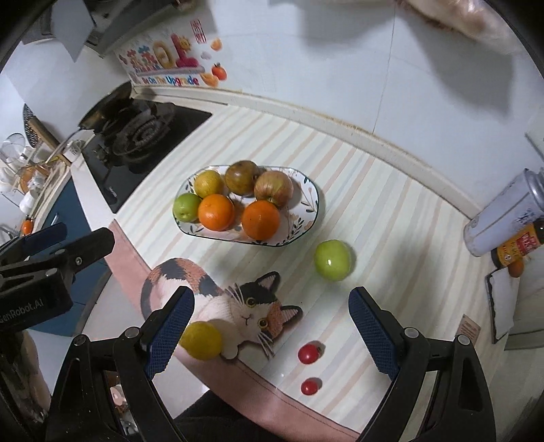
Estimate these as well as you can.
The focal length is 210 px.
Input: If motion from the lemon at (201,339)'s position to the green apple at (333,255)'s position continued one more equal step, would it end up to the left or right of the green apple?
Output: Right.
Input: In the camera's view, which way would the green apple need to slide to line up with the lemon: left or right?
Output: Left.
